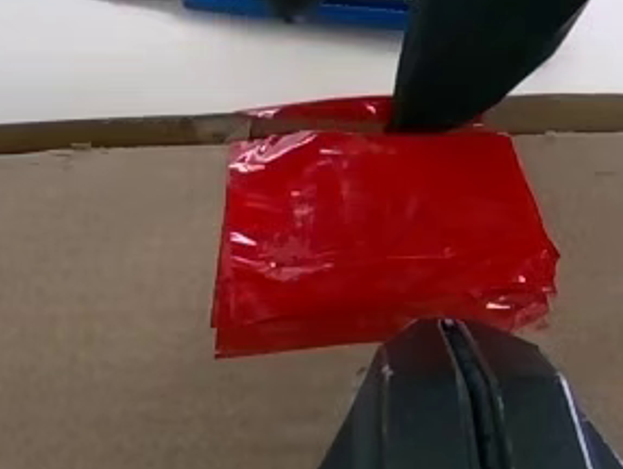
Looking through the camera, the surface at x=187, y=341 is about 11 centimetres away.
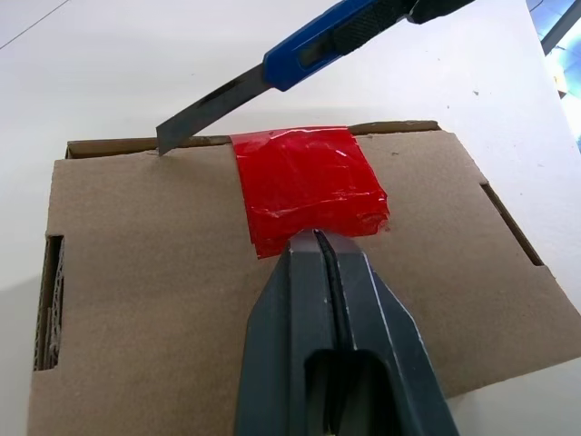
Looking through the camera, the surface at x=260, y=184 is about 11 centimetres away.
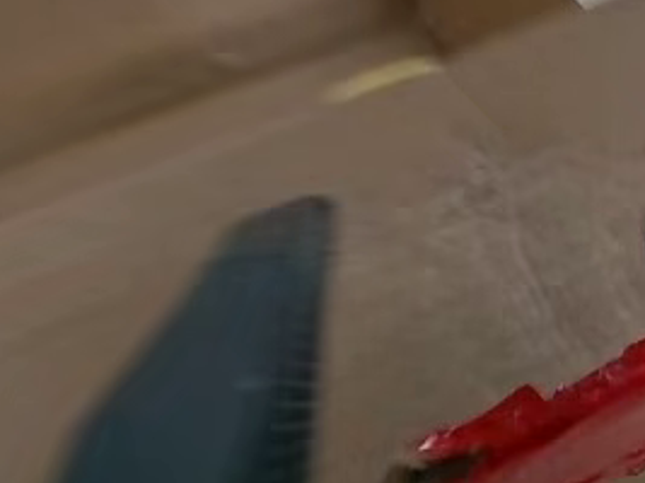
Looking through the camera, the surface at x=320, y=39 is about 31 centimetres away.
